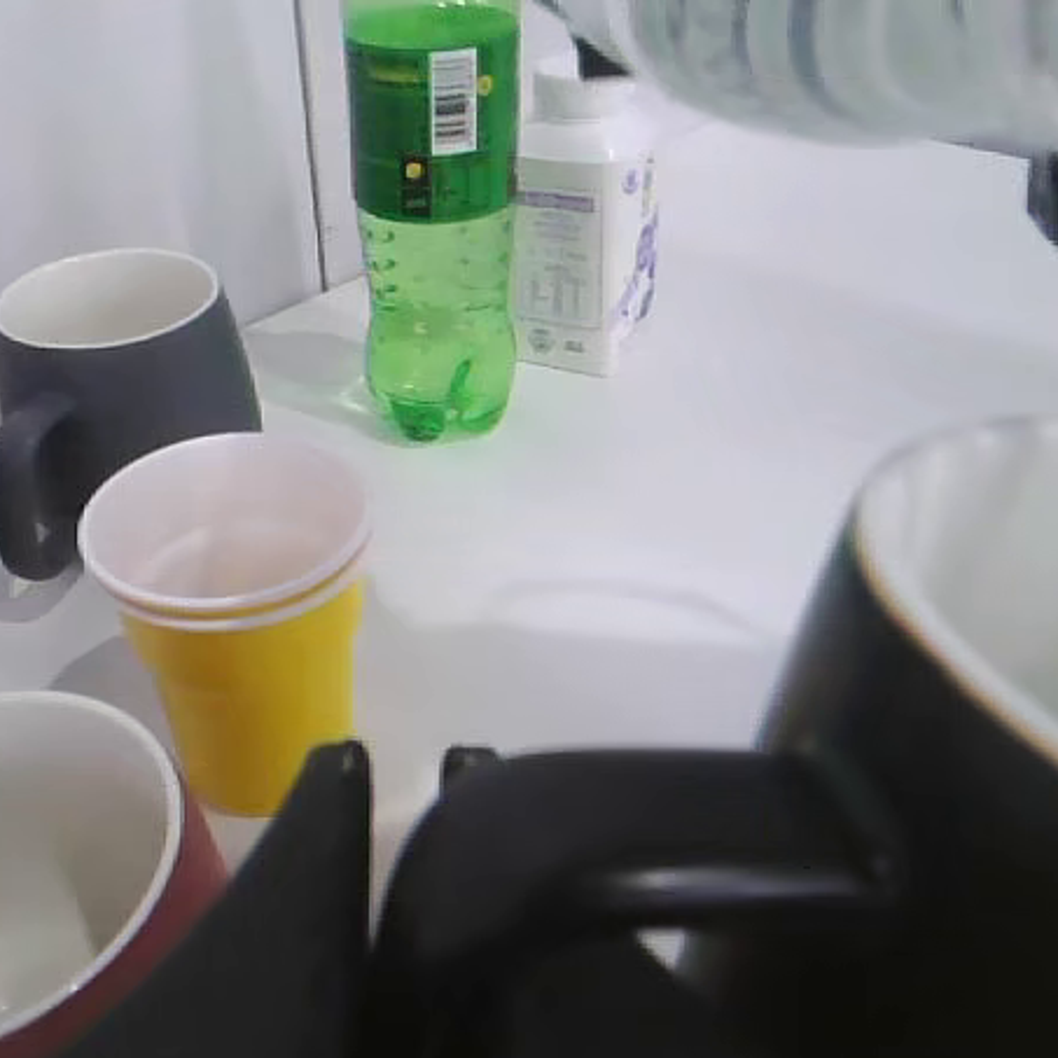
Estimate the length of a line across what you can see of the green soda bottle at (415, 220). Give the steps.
Actual size ≈ 5.5 cm
Endpoints: (360, 220), (510, 220)
Apparent size = 510 - 360 = 150 px
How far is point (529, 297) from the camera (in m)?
0.49
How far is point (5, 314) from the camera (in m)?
0.39
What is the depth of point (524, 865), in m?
0.07
